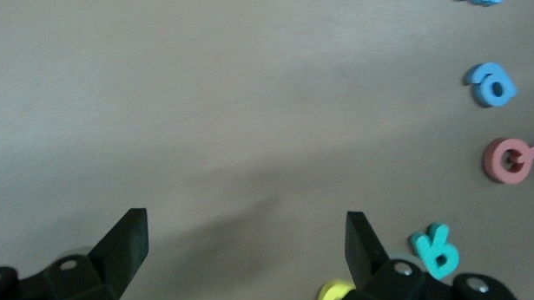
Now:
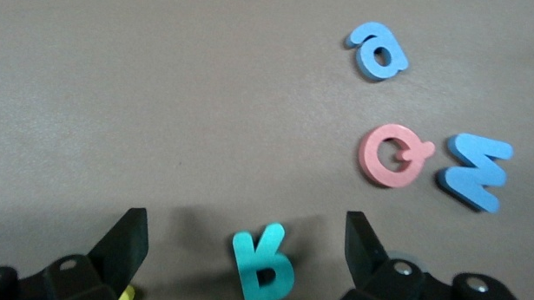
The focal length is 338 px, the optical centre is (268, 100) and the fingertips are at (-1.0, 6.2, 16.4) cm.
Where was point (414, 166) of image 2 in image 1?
[526, 167]
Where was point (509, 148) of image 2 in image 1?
out of view
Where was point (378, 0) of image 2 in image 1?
[485, 39]
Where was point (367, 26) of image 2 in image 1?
[484, 67]
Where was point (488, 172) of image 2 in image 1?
out of view
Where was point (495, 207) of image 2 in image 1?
out of view
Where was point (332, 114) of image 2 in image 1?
[455, 134]
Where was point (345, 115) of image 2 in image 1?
[467, 134]
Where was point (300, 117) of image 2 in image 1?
[428, 138]
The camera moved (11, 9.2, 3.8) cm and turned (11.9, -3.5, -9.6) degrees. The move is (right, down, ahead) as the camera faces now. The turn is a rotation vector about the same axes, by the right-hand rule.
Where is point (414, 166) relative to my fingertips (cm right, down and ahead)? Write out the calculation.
Match in image 1: (526, 167)
Lens distortion: small
Without the rotation = (526, 167) rotated by (-11.9, 3.5, 9.6) degrees = (561, 301)
Parallax in x = 561 - 414 = 147 px
Pixels from centre = 561 - 268 = 293 px
Depth = (focal length · move right - pixels from centre · move ahead) / parallax = (338 · 11 - 293 · 3.8) / 147 = (3718 - 1113.4) / 147 = 2604.6 / 147 = 17.7 cm
Right of the camera = (x - centre x) · depth / focal length = (414 - 268) · 17.7 / 338 = 7.6 cm
Down from the camera = (y - centre y) · depth / focal length = (166 - 100) · 17.7 / 338 = 3.5 cm
Offset = (right, down, depth) - fingertips = (7.6, 3.5, 17.7) - (-1.0, 6.2, 16.4) = (8.6, -2.7, 1.3) cm
Would the fingertips close on that exact spot? no
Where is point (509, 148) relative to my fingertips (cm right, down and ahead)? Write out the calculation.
Match in image 1: out of view, so can't triangulate
Depth ≈ 18.0 cm
Right of the camera ≈ 13.0 cm
Down from the camera ≈ 2.6 cm
Offset = (right, down, depth) - fingertips = (13.0, 2.6, 18.0) - (-1.0, 6.2, 16.4) = (14.0, -3.6, 1.6) cm
Would the fingertips close on that exact spot? no
